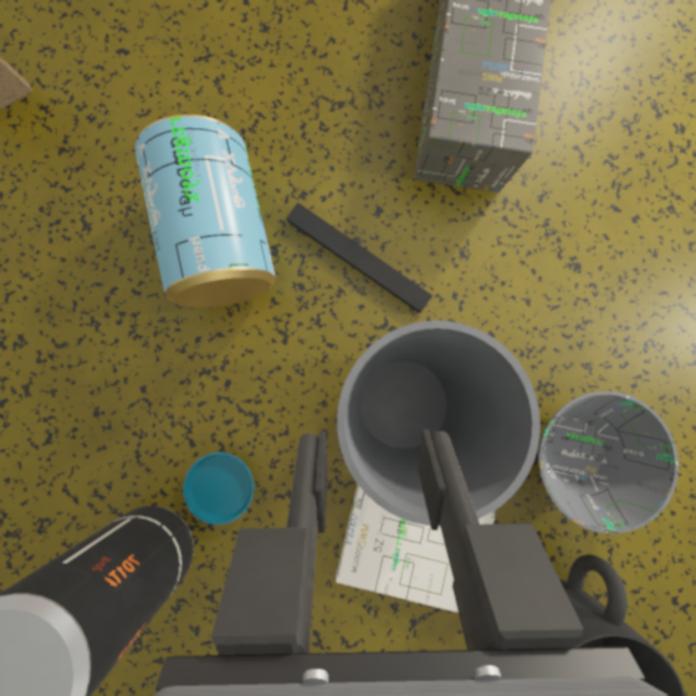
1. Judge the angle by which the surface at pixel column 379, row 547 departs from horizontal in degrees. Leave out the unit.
0
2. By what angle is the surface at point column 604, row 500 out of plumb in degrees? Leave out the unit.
32
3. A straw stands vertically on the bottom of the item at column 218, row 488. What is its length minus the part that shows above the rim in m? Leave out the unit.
0.006
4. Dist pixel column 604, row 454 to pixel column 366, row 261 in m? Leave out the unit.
0.236
